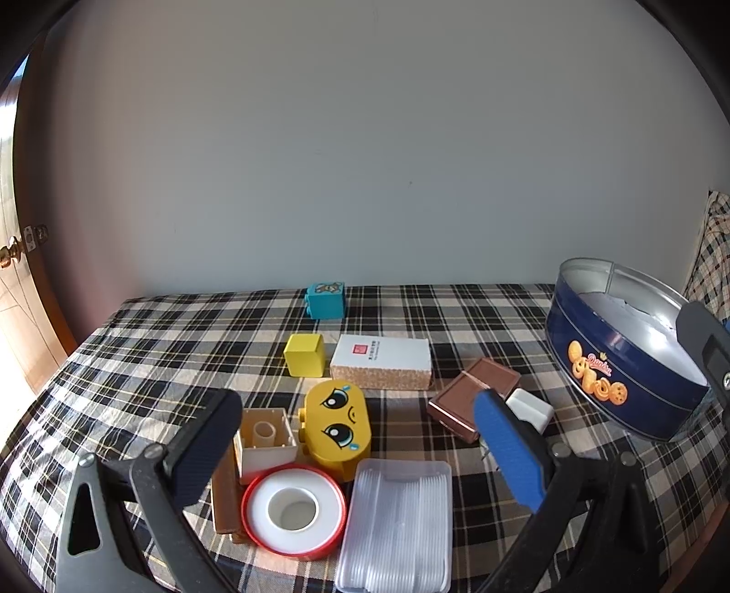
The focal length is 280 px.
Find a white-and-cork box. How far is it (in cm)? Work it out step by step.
Pixel: (381, 361)
Opposite edges: (330, 360), (432, 366)
Span in pixels = √((432 − 330)² + (366 − 360)²) = 102 px
Physical span ≈ 7.7 cm
Distance = focal length × physical span / span in pixels = 280 × 7.7 / 102 = 21.1 cm
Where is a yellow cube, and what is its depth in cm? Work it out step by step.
Pixel: (304, 355)
Opposite edges: (305, 333), (305, 377)
Span in pixels = 377 − 333 = 44 px
Physical span ≈ 3.7 cm
Distance = focal length × physical span / span in pixels = 280 × 3.7 / 44 = 23.5 cm
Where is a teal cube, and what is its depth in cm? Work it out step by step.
Pixel: (325, 300)
Opposite edges: (305, 302), (345, 300)
Span in pixels = √((345 − 305)² + (302 − 300)²) = 40 px
Physical span ≈ 4.4 cm
Distance = focal length × physical span / span in pixels = 280 × 4.4 / 40 = 30.8 cm
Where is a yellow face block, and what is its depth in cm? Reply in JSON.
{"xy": [336, 424], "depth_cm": 15.1}
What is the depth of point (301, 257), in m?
0.370
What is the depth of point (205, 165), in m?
0.310
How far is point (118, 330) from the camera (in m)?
0.307
